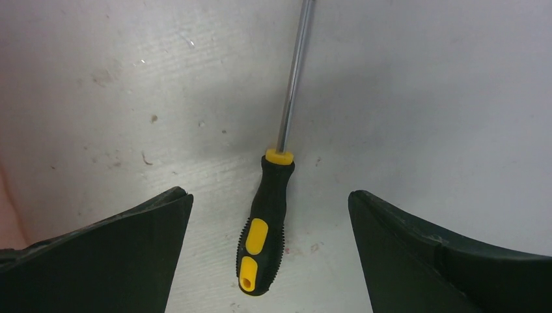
Compared with the fingertips, the screwdriver at (261, 238) sits off to the side by 0.5 cm left.
The screwdriver at (261, 238) appears at a camera distance of 17.8 cm.
